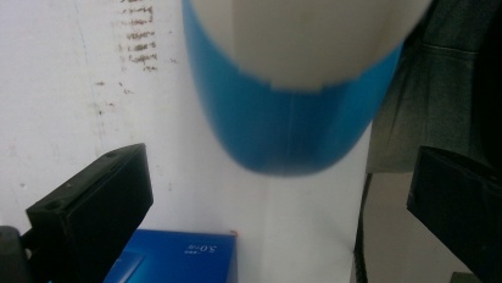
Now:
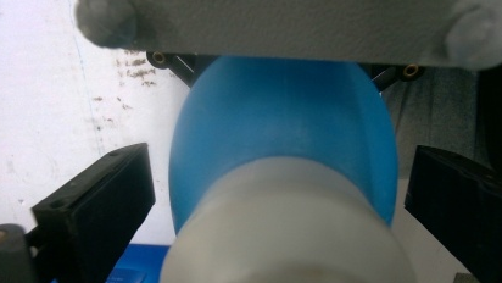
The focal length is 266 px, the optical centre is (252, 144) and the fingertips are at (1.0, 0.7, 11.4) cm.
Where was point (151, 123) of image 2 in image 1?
[152, 108]
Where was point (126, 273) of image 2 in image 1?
[126, 256]
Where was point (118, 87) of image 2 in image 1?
[120, 72]
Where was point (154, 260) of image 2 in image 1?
[154, 244]
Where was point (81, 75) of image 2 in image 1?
[83, 59]
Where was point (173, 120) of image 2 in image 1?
[174, 106]
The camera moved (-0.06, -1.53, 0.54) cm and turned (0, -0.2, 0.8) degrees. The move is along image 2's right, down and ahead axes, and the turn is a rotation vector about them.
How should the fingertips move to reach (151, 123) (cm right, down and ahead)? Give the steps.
In image 1: (152, 108)
Lens distortion: small
Corrected for the turn = (152, 108) rotated by (0, 0.2, -0.8) degrees = (153, 109)
Disparity in y = 109 - 123 = -14 px
Pixels from centre = 109 - 144 = -35 px
Depth = (focal length * move down - pixels from centre * move ahead) / disparity = (266 * (-1.53) - (-35) * 0.54) / (-14) = (-406.98 - (-18.9)) / (-14) = -388.08 / (-14) = 27.7 cm
Right of the camera = (x - centre x) * depth / focal length = (151 - 252) * 27.7 / 266 = -10.5 cm
Down from the camera = (y - centre y) * depth / focal length = (123 - 144) * 27.7 / 266 = -2.2 cm
From the fingertips = (right, down, depth) - fingertips = (-10.5, -2.2, 27.7) - (1.0, 0.7, 11.4) = (-11.5, -2.9, 16.3) cm
If I closed now, would that point be between the fingertips? no
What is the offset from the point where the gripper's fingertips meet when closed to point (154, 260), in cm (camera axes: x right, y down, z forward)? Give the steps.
In image 1: (154, 244)
Lens distortion: small
Corrected for the turn = (154, 244) rotated by (0, 0.2, -0.8) degrees = (156, 245)
Disparity in y = 245 - 260 = -15 px
Pixels from centre = 245 - 144 = 101 px
Depth = (focal length * move down - pixels from centre * move ahead) / disparity = (266 * (-1.53) - 101 * 0.54) / (-15) = (-406.98 - 54.54) / (-15) = -461.52 / (-15) = 30.8 cm
Right of the camera ≈ -11.5 cm
Down from the camera ≈ 13.6 cm
From the fingertips = (right, down, depth) - fingertips = (-11.5, 13.6, 30.8) - (1.0, 0.7, 11.4) = (-12.5, 12.9, 19.4) cm
If I closed now, would that point be between the fingertips? no
